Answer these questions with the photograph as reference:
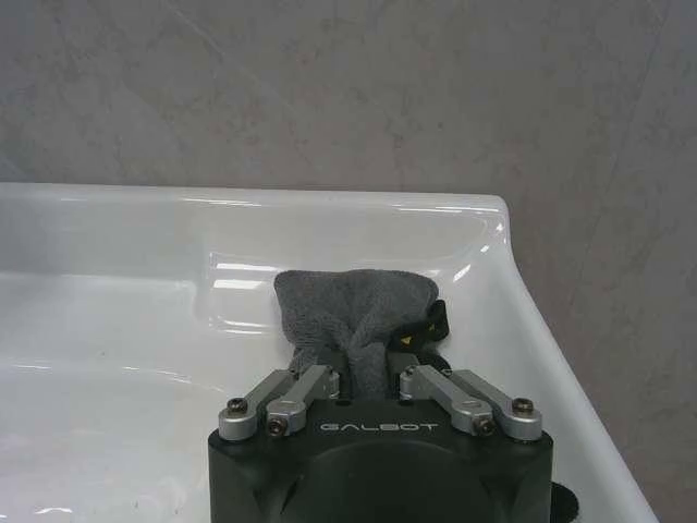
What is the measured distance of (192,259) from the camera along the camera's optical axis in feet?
0.97

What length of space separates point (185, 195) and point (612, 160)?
29.1 centimetres

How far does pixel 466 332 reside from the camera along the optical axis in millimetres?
249

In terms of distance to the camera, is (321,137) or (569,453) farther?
(321,137)

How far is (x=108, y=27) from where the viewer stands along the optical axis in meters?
0.25

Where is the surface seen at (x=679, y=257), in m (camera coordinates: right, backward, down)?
(0.253, -0.314, -0.005)

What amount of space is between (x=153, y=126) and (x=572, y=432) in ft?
0.97

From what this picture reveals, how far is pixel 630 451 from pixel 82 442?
1.616ft

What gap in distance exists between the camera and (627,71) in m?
0.25

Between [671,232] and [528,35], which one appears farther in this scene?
[671,232]

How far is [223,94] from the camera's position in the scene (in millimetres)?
270

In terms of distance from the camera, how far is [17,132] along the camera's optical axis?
289mm

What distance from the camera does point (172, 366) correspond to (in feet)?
0.84

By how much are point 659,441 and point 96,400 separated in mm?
504

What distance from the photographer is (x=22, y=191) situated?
0.30m

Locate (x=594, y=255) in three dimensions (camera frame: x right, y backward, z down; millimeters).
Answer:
(190, -318, -7)

